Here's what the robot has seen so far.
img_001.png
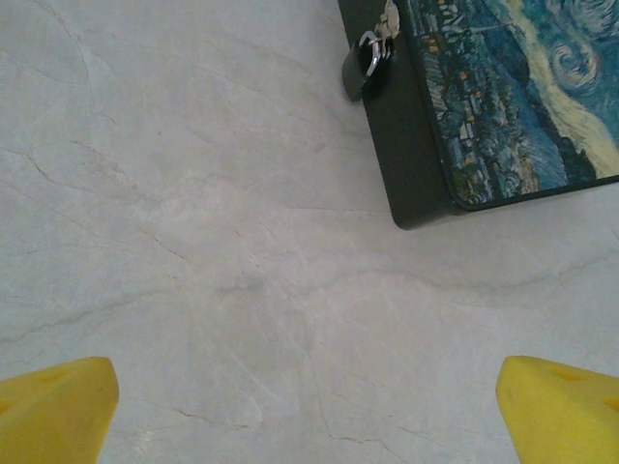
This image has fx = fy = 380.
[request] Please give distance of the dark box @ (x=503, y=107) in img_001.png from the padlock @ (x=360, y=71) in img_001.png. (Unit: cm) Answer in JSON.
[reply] {"result_cm": 9.7}
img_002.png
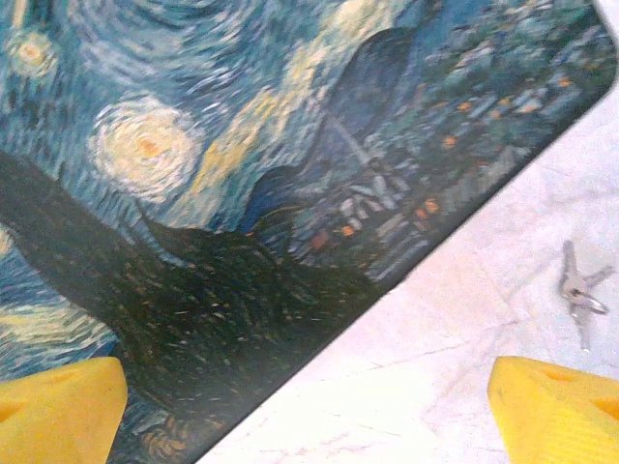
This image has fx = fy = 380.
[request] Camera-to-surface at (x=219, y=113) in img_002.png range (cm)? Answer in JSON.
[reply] {"result_cm": 11.8}
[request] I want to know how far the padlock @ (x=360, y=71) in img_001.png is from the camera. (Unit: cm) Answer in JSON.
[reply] {"result_cm": 26.2}
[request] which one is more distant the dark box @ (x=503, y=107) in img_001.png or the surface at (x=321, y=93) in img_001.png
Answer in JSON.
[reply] {"result": "surface at (x=321, y=93) in img_001.png"}
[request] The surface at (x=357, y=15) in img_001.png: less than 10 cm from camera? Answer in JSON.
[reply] {"result": false}
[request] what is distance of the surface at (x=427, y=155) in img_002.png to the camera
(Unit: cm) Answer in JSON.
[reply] {"result_cm": 13.2}
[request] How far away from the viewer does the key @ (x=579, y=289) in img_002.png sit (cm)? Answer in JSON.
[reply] {"result_cm": 25.4}
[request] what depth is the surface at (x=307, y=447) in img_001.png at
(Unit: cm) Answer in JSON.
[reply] {"result_cm": 25.3}
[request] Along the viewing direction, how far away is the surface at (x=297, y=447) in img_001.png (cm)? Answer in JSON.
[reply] {"result_cm": 25.2}
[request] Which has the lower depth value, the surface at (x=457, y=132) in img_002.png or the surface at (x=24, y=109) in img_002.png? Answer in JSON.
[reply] {"result": "surface at (x=24, y=109) in img_002.png"}
